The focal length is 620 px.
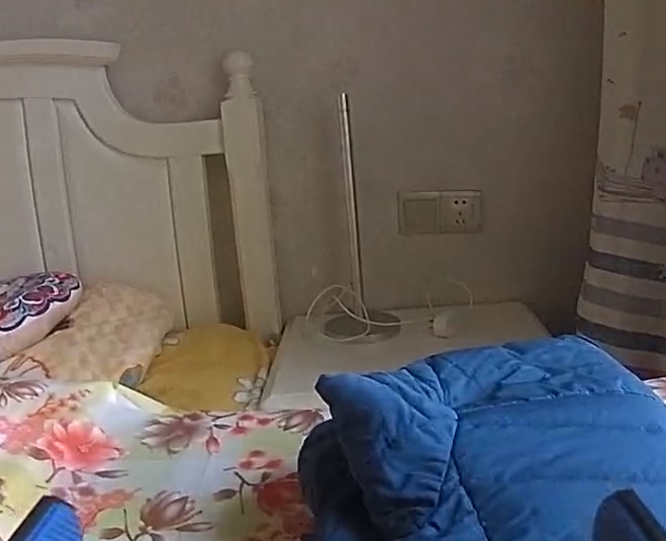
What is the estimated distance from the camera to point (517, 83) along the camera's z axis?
115.8 centimetres

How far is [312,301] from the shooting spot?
127.5 cm

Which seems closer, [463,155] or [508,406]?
[508,406]

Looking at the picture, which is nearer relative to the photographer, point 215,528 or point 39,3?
point 215,528

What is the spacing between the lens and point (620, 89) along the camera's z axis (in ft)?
2.996

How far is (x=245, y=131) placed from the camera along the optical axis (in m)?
1.152

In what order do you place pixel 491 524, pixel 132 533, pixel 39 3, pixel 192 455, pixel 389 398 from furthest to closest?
pixel 39 3 → pixel 192 455 → pixel 132 533 → pixel 389 398 → pixel 491 524

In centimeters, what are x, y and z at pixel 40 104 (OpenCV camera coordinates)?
(-60.0, -35.2, 115.8)

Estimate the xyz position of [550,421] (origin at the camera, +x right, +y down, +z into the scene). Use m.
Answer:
(0.124, 0.084, 0.331)

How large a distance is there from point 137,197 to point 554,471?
1.076 m

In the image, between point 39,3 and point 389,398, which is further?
point 39,3

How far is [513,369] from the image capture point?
1.354ft

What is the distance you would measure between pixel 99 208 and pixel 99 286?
15.9 cm

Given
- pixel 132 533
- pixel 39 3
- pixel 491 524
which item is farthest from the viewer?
pixel 39 3

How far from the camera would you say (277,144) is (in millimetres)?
1205

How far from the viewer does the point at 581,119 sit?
1.170 meters

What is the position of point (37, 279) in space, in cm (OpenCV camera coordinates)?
(-57.6, 0.9, 112.4)

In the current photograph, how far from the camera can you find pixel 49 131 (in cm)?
117.3

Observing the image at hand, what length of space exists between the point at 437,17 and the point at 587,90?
335 millimetres

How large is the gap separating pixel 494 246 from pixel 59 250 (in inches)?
35.80

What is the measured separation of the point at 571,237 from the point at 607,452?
3.320ft

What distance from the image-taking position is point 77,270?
124.2cm

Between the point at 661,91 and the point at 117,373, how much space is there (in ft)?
3.220
